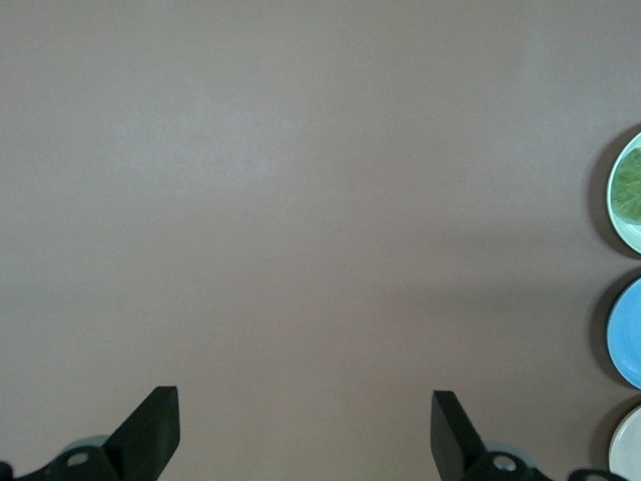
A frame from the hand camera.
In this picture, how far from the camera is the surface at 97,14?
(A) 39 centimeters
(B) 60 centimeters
B
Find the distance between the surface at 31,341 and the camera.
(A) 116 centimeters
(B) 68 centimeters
B
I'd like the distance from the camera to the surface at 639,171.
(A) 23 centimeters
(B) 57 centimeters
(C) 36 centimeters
B
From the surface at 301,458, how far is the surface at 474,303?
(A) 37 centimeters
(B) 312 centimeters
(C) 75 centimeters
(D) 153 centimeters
A
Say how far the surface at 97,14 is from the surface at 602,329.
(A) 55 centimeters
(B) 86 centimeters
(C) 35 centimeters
B
